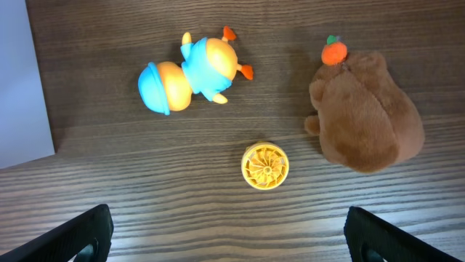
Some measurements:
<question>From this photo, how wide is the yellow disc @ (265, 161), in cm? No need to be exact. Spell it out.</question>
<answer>Five centimetres</answer>
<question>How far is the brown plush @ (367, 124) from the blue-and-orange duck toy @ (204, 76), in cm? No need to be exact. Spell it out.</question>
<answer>Fifteen centimetres</answer>
